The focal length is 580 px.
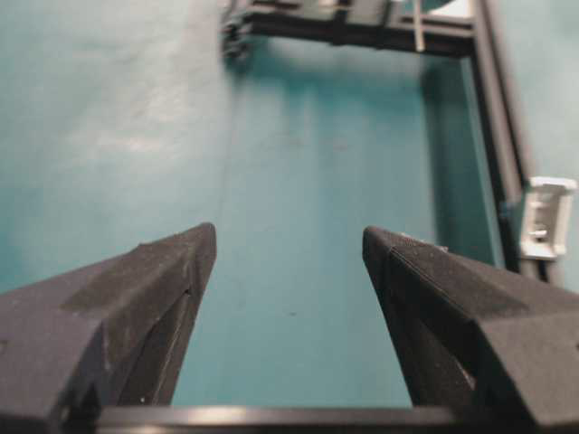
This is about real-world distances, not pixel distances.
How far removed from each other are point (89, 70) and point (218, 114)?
0.09 metres

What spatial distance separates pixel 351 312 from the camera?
0.29m

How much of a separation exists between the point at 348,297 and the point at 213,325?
7.0cm

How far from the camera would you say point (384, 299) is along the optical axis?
0.487 feet

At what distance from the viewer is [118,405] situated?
0.325 feet

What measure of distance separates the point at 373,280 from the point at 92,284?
0.08 metres

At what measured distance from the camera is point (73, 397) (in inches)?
3.40

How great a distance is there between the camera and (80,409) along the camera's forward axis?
8.5 centimetres

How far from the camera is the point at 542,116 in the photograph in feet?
1.28

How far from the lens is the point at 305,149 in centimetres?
35.5

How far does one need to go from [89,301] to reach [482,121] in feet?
1.00

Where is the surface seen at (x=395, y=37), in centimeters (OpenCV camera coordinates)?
(7.8, -11.9, 39.0)

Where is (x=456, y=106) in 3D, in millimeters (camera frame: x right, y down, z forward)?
(119, -72, 389)

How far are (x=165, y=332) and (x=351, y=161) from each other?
0.773 feet

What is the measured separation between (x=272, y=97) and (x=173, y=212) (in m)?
0.11

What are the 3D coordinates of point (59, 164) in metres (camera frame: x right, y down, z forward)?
(-0.128, -0.028, 0.332)

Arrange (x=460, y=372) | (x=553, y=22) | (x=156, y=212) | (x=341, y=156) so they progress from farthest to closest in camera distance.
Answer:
(x=553, y=22), (x=341, y=156), (x=156, y=212), (x=460, y=372)

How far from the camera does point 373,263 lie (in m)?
0.16

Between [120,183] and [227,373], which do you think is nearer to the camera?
[227,373]

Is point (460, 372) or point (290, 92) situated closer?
point (460, 372)

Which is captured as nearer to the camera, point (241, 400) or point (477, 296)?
point (477, 296)

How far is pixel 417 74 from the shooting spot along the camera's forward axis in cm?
40.6

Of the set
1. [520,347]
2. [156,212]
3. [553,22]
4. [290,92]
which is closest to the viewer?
[520,347]
